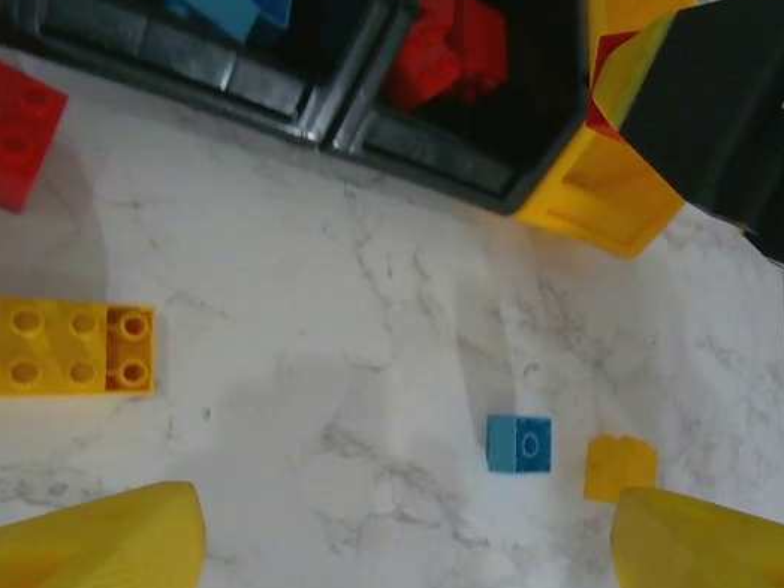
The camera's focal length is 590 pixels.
If the goal is to get the small yellow brick at <621, 463> nearer the photo's vertical midline, should I tap its right or left side? right
Suppose the small yellow brick at <621, 463> and a cup placed at the exact middle of the image trade positions. Which way does the small yellow brick at <621, 463> travel, right or left? left
